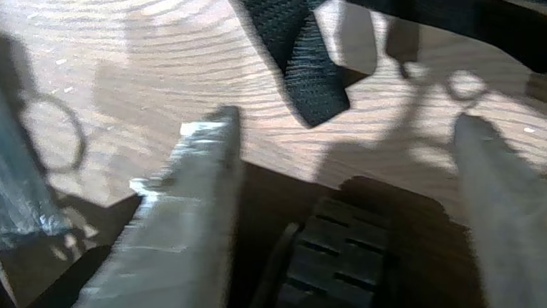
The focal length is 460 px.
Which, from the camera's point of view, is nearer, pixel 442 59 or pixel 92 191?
pixel 442 59

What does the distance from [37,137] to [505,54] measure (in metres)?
0.430

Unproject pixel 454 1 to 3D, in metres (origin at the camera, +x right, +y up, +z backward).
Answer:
(0.102, 0.086, -0.254)

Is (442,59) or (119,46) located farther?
(119,46)

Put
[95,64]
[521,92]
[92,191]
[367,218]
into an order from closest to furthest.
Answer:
[521,92]
[367,218]
[95,64]
[92,191]

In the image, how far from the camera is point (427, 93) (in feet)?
0.962

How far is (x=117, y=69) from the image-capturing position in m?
0.390

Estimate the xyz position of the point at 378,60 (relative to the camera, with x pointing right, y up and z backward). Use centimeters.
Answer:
(6.8, 6.0, -29.5)

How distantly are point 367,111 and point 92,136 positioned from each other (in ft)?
0.881

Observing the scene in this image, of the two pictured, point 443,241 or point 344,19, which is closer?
point 344,19

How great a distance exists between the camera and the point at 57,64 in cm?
41.3

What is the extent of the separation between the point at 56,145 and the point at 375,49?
1.112 ft

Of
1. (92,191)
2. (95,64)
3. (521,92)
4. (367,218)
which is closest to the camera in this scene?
(521,92)

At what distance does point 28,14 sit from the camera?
394mm

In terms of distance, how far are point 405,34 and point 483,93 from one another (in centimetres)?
6.1

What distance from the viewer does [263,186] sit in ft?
1.304

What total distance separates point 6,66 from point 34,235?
0.199m

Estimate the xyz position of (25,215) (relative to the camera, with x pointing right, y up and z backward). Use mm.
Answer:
(-265, -66, -517)

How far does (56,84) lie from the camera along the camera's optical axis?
42.8cm

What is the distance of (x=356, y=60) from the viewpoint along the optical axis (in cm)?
30.0

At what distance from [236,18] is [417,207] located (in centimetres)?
19.1

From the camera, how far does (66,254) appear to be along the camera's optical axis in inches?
23.25

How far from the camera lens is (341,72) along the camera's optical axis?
309 millimetres
